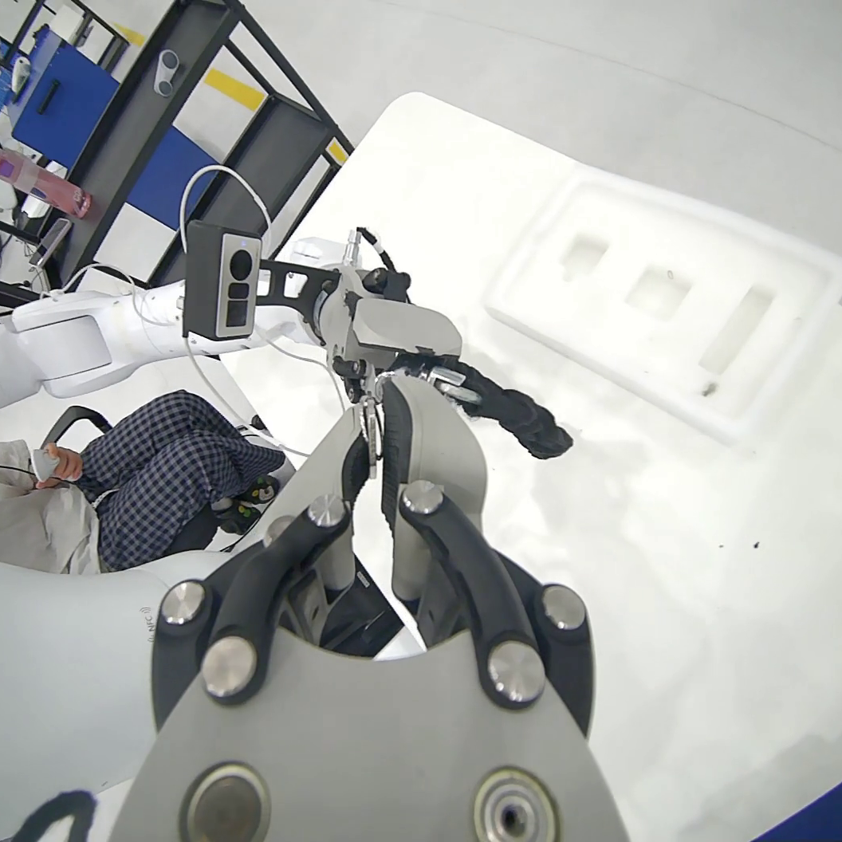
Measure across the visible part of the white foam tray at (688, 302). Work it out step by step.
Real span ≈ 21.3 cm
Edge pixels: (617, 382), (712, 206)
Span in pixels = √((712 − 617)² + (382 − 206)²) = 200 px
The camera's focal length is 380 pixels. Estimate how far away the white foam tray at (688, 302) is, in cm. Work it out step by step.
Distance = focal length × real span / span in pixels = 380 × 21.3 / 200 = 40.5 cm
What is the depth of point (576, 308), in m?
0.431
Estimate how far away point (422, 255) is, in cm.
56.8
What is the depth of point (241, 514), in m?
1.255
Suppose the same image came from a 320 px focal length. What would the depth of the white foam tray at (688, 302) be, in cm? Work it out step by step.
Distance = focal length × real span / span in pixels = 320 × 21.3 / 200 = 34.1 cm
